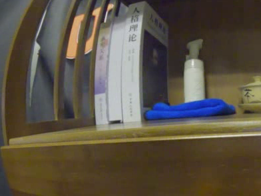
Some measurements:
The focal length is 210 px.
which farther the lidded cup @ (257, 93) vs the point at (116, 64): The point at (116, 64).
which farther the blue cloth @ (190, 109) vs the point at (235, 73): The point at (235, 73).
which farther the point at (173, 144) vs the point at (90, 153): The point at (90, 153).
